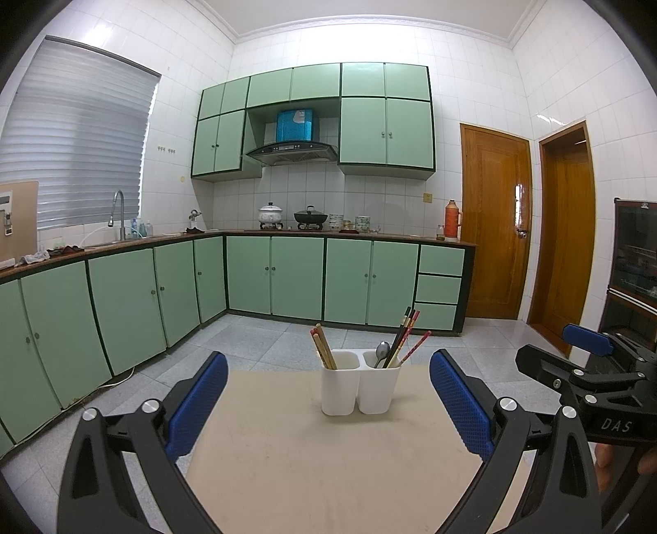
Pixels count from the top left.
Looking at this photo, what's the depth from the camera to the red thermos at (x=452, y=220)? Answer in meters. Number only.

1.873

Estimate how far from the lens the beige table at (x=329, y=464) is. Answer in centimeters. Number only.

33.2

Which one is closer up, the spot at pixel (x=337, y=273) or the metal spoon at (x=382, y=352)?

metal spoon at (x=382, y=352)

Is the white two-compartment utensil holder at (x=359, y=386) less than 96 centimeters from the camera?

yes

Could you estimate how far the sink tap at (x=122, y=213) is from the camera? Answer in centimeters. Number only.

132.9

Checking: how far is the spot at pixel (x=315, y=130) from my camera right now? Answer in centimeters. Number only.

213.3

